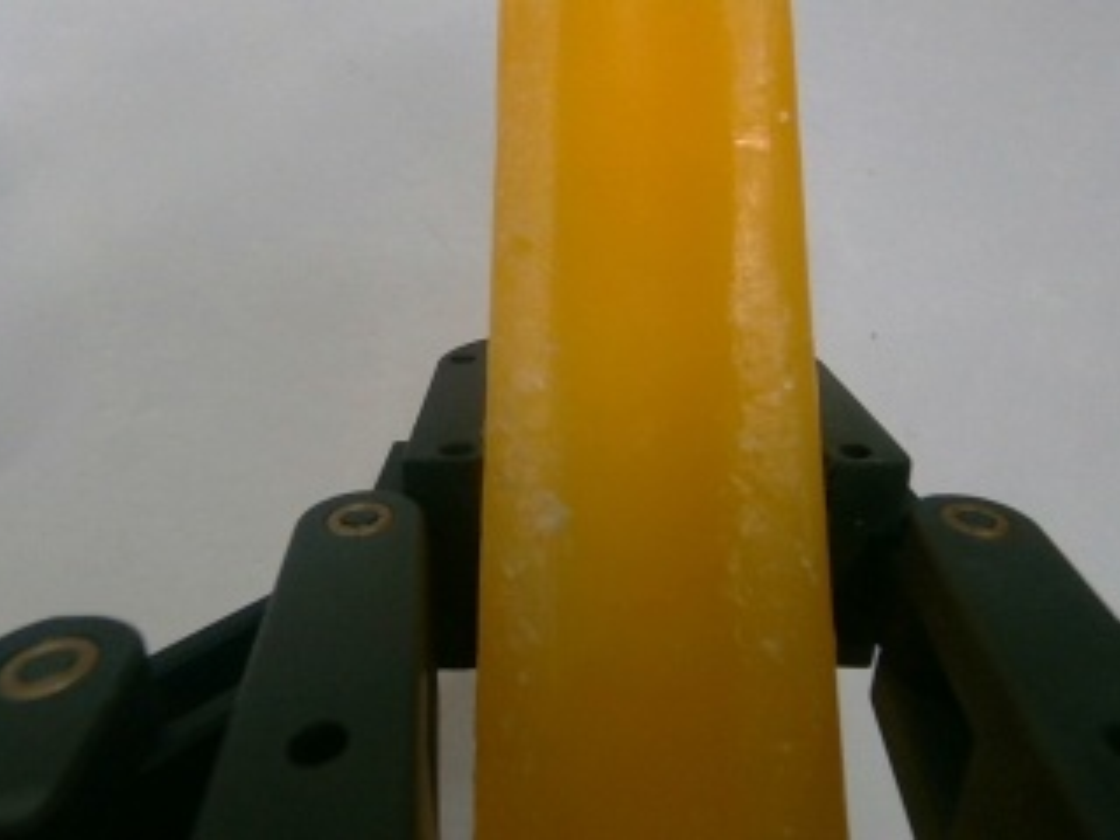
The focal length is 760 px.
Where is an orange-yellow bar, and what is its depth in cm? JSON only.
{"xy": [659, 701], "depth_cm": 6.8}
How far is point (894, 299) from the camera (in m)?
0.19
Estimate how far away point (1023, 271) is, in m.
0.20
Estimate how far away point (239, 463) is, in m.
0.15
